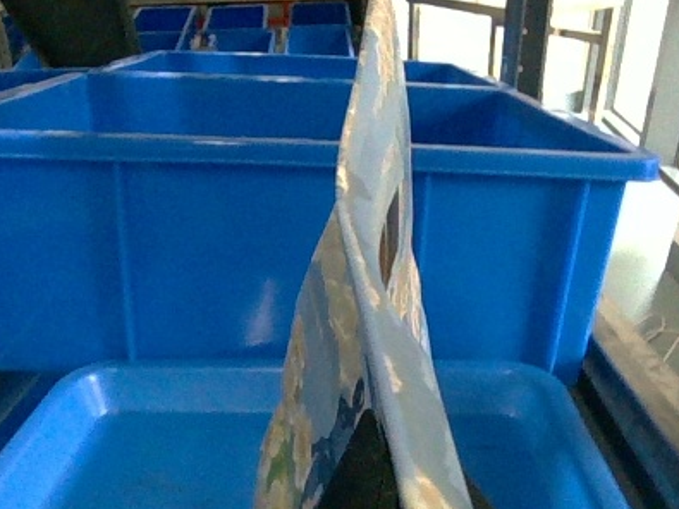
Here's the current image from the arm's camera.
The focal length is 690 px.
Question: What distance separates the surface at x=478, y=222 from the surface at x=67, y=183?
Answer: 10.0 inches

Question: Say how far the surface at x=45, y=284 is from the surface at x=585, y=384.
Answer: 15.0 inches

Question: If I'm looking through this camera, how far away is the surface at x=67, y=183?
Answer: 16.2 inches

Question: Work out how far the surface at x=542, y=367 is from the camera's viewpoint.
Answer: 19.1 inches

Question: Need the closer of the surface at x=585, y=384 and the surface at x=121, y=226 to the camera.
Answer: the surface at x=121, y=226

